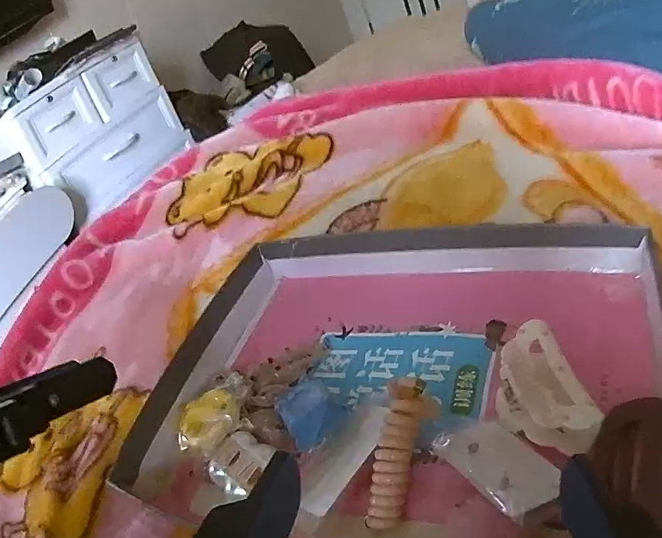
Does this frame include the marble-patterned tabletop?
Nope
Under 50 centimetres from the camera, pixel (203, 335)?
Yep
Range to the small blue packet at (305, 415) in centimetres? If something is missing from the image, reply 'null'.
Approximately 23.8 centimetres.
